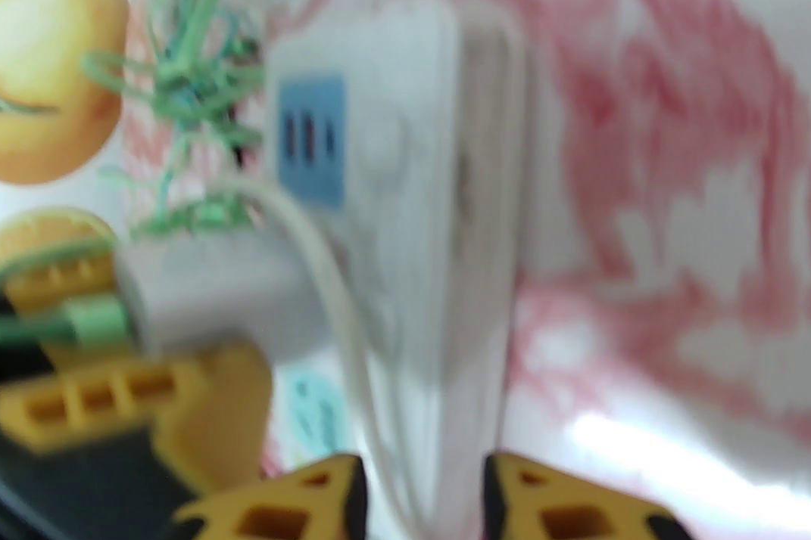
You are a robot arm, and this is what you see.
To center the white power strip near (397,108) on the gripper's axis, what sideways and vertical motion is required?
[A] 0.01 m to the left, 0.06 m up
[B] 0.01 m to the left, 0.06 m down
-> A
